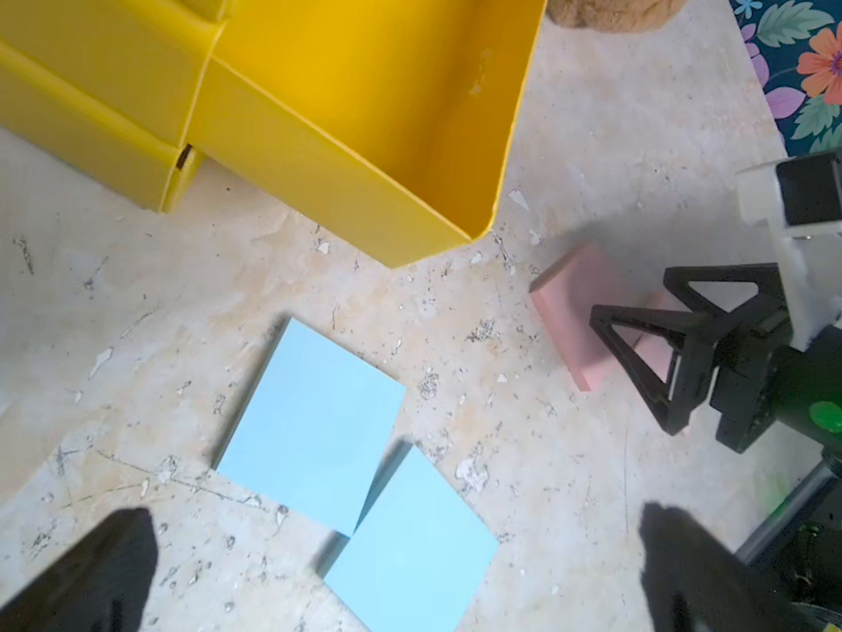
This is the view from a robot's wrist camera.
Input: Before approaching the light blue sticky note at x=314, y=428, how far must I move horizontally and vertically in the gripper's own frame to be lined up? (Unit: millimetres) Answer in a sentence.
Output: To center the light blue sticky note at x=314, y=428 on the tool axis, the gripper moves 46 millimetres to the left and 110 millimetres down.
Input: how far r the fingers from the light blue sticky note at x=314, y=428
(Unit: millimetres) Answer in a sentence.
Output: The light blue sticky note at x=314, y=428 is located 179 millimetres from the end effector's fingertips.
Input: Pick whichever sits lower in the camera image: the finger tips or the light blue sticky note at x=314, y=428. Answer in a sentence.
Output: The finger tips are lower in the camera image.
